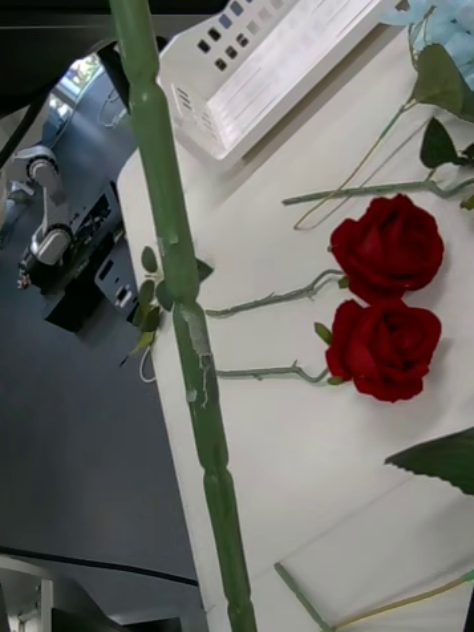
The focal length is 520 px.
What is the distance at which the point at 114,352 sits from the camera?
2.351 m

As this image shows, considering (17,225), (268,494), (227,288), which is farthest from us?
(17,225)

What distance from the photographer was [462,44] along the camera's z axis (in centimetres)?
47.8

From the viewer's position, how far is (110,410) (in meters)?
2.172

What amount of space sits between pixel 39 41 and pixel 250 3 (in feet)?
2.685

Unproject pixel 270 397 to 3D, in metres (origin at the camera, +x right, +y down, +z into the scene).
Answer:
(0.034, 0.084, 0.530)

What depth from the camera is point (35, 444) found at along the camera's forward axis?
2505 mm

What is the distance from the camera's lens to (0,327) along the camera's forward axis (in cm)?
359.1

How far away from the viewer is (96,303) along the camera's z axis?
2.649m

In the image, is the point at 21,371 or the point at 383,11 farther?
the point at 21,371

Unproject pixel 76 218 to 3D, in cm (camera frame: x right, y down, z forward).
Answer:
(-93.1, -56.4, 303.1)

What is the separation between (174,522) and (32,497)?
99.9 cm

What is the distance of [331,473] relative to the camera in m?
0.442

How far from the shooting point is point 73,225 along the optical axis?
9.763 feet

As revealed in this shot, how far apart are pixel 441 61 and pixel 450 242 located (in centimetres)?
15.2

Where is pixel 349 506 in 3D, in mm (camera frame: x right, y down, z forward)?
(91, 155, 417)

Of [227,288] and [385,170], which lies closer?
[385,170]

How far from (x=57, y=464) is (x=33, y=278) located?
97.4cm

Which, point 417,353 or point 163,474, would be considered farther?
point 163,474

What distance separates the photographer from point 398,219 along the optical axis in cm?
43.7

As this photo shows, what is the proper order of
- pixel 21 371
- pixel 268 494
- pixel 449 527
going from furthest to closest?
pixel 21 371 → pixel 268 494 → pixel 449 527

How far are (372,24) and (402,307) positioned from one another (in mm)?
417

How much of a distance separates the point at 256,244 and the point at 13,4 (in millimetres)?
554
